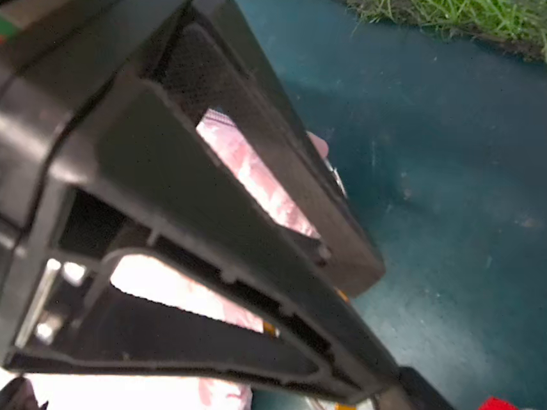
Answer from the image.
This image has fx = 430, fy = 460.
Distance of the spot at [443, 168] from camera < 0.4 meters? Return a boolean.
True
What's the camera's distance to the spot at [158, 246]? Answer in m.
About 0.083 meters.
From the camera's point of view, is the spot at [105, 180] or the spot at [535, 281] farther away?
The spot at [535, 281].
